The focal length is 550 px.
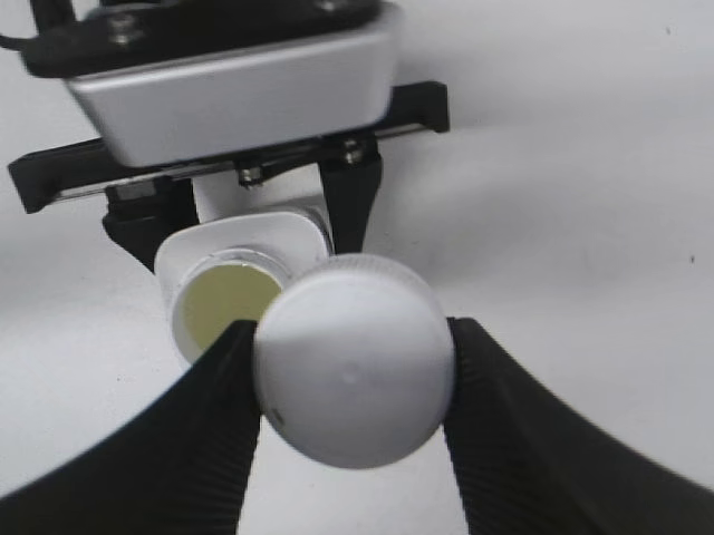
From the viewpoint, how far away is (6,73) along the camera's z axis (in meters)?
0.27

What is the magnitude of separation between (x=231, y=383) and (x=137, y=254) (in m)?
0.13

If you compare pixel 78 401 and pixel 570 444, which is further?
pixel 78 401

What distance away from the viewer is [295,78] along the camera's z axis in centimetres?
11.6

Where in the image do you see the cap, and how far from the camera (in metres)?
(355, 373), 0.101 metres

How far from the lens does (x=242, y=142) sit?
0.411 ft

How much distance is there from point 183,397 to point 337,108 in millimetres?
70

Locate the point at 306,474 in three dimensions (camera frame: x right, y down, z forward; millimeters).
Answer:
(-27, 114, 276)

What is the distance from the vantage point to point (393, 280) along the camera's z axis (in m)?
0.10

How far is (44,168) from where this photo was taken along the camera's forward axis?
0.20 m

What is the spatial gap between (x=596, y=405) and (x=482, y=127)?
14.6cm

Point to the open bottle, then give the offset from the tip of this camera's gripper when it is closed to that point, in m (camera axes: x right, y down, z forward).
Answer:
(224, 299), offset (-0.037, -0.011, 0.036)

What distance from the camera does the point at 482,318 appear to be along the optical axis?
0.27 metres

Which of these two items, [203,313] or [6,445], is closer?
[203,313]

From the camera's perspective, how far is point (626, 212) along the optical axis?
10.39 inches

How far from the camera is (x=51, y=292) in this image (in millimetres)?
278

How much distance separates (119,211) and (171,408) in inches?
5.40

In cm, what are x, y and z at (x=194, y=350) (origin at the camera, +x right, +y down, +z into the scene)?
(-4.8, 3.0, 15.9)

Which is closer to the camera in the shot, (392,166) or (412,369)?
(412,369)
